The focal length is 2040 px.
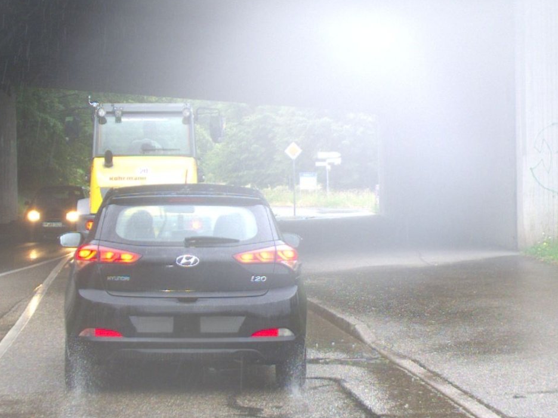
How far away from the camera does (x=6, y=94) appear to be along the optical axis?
69.4 meters

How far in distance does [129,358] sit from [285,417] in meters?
1.12

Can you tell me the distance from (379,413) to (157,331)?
162 cm

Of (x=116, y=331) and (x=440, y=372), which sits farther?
(x=440, y=372)

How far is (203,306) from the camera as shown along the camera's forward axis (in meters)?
13.8

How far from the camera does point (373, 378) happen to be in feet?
50.0

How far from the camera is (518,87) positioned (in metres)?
36.7

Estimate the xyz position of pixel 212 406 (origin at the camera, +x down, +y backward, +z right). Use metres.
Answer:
(1.32, -13.72, -0.45)

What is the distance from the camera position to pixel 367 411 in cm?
1359

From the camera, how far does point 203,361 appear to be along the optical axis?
13.8m

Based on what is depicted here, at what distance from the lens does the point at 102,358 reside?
13597 mm

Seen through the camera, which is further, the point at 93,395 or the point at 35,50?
the point at 35,50

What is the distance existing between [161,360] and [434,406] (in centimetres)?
184

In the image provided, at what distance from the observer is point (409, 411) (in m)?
13.7

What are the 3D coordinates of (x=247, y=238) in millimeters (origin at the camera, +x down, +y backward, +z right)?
(197, -13882, -211)

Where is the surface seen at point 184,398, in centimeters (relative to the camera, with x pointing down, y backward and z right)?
(128, -1383, -64)

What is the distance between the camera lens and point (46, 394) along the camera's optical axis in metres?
14.1

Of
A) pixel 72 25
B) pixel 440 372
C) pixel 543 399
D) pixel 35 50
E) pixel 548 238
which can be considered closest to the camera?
pixel 543 399

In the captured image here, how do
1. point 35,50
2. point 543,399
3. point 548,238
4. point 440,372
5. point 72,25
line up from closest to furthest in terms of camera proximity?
point 543,399
point 440,372
point 548,238
point 72,25
point 35,50

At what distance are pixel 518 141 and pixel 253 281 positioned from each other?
2367 centimetres

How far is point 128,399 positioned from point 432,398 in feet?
6.71

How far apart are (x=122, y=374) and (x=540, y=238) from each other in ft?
70.0
